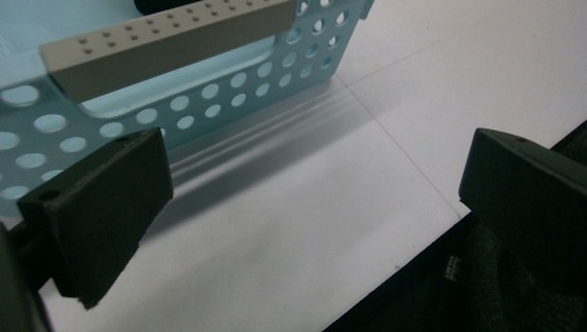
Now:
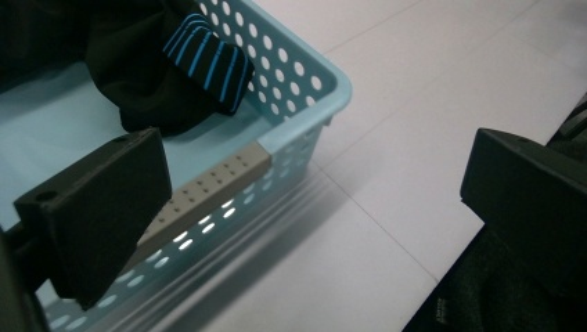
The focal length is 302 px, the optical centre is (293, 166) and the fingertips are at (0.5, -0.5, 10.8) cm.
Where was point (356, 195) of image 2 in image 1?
[381, 117]
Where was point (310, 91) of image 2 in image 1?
out of view
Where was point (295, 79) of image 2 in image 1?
out of view
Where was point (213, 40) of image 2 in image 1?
out of view
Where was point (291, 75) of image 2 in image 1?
out of view
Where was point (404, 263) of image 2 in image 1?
[426, 192]
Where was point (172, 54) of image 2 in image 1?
out of view
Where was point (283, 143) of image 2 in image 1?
out of view
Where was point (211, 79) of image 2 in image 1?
out of view
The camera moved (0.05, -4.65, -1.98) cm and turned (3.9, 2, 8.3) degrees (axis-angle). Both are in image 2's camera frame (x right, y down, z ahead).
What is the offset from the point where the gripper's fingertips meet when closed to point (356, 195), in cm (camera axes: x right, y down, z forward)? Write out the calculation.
Same point in image 1: (381, 117)
Lens distortion: small
Without the rotation = (381, 117) rotated by (-3.9, -2, -8.3) degrees = (363, 127)
Disparity in y = 127 - 195 = -68 px
Pixels from centre = 127 - 166 = -39 px
Depth = (focal length * move down - pixels from centre * move ahead) / disparity = (302 * (-4.65) - (-39) * (-1.98)) / (-68) = (-1404.3 - 77.22) / (-68) = -1481.52 / (-68) = 21.8 cm
Right of the camera = (x - centre x) * depth / focal length = (356 - 293) * 21.8 / 302 = 4.5 cm
Down from the camera = (y - centre y) * depth / focal length = (195 - 166) * 21.8 / 302 = 2.1 cm
From the fingertips = (right, down, depth) - fingertips = (4.5, 2.1, 21.8) - (0.5, -0.5, 10.8) = (4.0, 2.6, 11.0) cm
Between the fingers? no
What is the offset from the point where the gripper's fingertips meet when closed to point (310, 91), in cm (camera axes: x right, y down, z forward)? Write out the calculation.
Same point in image 1: out of view, so can't triangulate
Estimated depth ~ 18.0 cm
Right of the camera = (x - centre x) * depth / focal length = (310 - 293) * 18.0 / 302 = 1.0 cm
Down from the camera = (y - centre y) * depth / focal length = (91 - 166) * 18.0 / 302 = -4.5 cm
From the fingertips = (right, down, depth) - fingertips = (1.0, -4.5, 18.0) - (0.5, -0.5, 10.8) = (0.5, -4.0, 7.2) cm
Between the fingers? no
